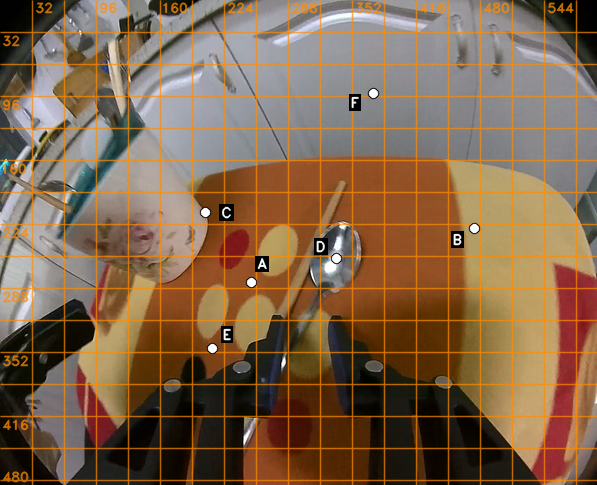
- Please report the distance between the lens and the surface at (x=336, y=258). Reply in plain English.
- Somewhere near 13.9 cm.
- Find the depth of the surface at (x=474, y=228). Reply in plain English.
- The camera is 12.3 cm from the surface at (x=474, y=228).
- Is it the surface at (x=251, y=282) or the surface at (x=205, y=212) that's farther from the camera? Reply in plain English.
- The surface at (x=205, y=212) is the more distant one.
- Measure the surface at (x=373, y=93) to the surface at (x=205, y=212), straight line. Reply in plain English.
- Somewhere around 36.9 cm.
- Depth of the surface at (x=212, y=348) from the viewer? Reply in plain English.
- Around 14.8 cm.
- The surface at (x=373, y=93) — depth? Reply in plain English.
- The camera is 32.6 cm from the surface at (x=373, y=93).
